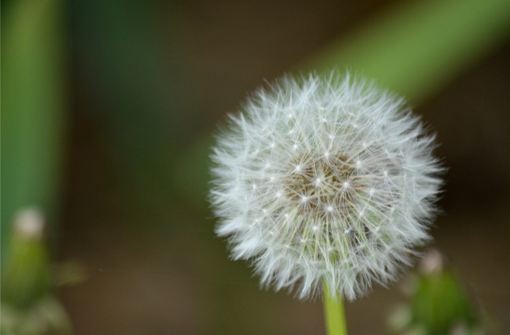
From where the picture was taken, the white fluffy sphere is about 12.4 cm away.
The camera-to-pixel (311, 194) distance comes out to 12.5 cm.
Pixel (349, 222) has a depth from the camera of 12.4 cm.
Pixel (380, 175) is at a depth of 12.7 cm.
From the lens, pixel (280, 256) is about 12.6 cm away.
